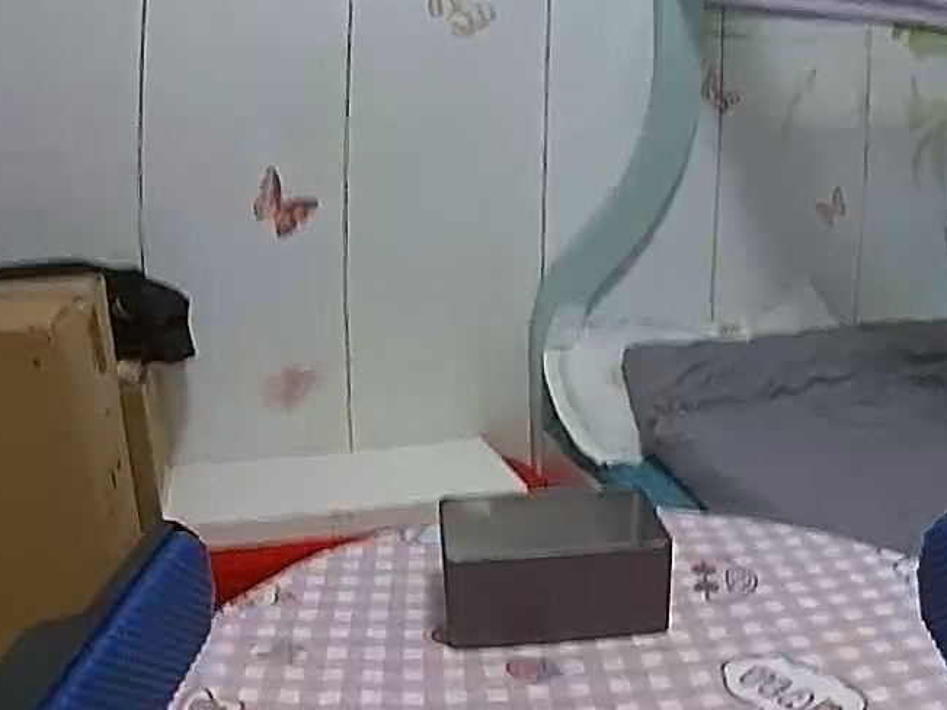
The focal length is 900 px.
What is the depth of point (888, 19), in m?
2.004
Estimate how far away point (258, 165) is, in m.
1.589
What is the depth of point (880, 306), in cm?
210.4
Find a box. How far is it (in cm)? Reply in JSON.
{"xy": [563, 563], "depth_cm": 51.7}
